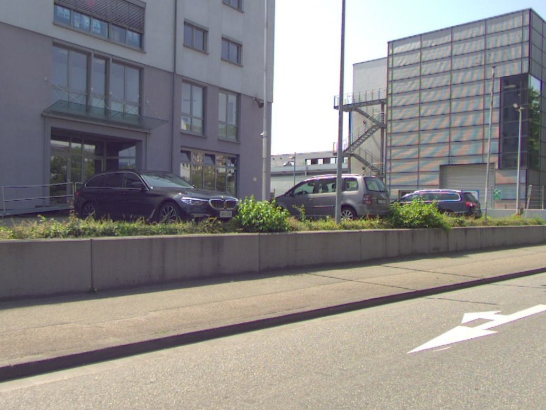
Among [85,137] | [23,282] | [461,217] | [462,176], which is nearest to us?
[23,282]

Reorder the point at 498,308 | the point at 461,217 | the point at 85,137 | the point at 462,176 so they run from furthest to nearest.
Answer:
the point at 462,176 → the point at 85,137 → the point at 461,217 → the point at 498,308

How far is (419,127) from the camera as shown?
46.3 meters

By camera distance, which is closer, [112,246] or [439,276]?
[112,246]

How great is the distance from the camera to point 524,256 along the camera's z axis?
1853cm

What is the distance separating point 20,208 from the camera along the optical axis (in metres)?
17.6

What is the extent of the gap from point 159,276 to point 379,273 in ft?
17.5

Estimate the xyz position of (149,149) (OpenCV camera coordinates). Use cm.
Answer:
(-574, -248, 2372)

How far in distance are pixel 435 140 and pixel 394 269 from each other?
34.4m

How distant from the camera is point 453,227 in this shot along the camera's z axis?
19.0 m

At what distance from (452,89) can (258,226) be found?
37.2 m

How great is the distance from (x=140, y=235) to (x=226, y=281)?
190 cm

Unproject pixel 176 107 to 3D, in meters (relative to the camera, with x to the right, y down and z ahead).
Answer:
(-4.74, -4.58, 25.28)

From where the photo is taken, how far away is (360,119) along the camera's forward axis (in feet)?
179

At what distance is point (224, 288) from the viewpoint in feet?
29.6

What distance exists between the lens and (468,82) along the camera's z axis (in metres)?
44.1

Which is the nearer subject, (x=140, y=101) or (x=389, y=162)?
(x=140, y=101)

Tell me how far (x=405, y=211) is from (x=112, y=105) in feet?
42.3

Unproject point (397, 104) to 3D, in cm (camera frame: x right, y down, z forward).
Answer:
(1036, -825, 4754)

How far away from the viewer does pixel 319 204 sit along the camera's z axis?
57.4ft

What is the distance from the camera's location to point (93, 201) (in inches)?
502

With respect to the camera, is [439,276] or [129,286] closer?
[129,286]

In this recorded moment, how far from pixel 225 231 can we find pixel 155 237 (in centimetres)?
212
